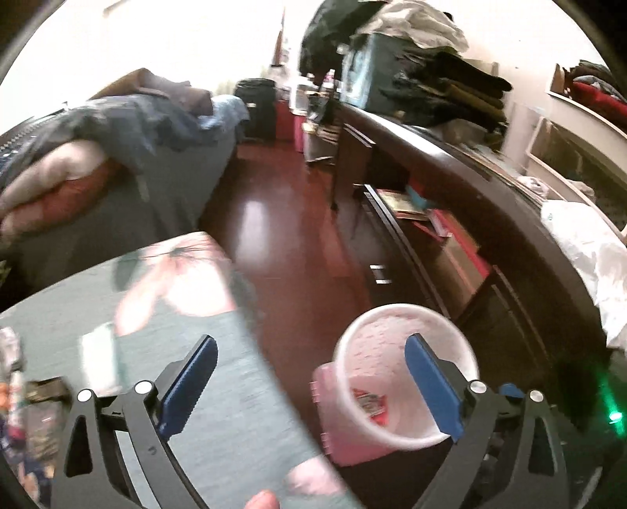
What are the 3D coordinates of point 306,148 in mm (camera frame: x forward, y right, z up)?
(1900, -28, 1047)

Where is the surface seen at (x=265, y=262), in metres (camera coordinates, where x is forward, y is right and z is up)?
(1.084, -0.204, 0.030)

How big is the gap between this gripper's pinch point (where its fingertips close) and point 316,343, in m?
0.725

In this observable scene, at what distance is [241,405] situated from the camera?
0.533 ft

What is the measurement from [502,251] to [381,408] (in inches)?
15.50

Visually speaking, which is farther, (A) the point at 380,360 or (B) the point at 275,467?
(A) the point at 380,360

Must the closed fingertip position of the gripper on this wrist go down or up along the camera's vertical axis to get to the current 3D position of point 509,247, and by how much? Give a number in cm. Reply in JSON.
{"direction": "up", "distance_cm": 6.6}

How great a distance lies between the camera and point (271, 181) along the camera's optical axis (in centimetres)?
168.0

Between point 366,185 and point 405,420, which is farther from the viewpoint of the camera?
point 366,185

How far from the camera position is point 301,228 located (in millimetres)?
1283

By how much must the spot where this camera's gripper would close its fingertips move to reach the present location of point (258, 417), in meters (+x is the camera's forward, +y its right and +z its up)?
(0.026, -0.040, -0.081)

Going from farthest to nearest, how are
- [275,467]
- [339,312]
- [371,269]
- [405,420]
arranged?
[339,312] > [371,269] > [405,420] > [275,467]

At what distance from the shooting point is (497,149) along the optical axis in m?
0.440

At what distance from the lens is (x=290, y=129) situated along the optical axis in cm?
229.3

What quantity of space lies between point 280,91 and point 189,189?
2134 millimetres

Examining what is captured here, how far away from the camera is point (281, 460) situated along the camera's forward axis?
0.133 m

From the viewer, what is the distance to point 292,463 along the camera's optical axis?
0.132 meters

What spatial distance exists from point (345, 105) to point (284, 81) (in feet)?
6.050

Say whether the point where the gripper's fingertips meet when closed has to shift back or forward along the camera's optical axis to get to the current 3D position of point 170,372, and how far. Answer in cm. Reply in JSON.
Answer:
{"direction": "back", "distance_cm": 5.5}

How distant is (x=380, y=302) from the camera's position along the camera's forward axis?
76.6 centimetres

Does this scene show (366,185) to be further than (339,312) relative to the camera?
No

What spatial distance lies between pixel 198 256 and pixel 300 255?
856 millimetres

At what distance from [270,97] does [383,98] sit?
1.924 meters

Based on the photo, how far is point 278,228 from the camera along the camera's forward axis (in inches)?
50.16

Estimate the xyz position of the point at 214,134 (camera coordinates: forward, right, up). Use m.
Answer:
(0.931, -0.448, 0.631)

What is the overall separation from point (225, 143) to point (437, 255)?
4.377 feet

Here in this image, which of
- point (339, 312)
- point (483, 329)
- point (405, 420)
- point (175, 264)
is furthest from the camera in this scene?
point (339, 312)
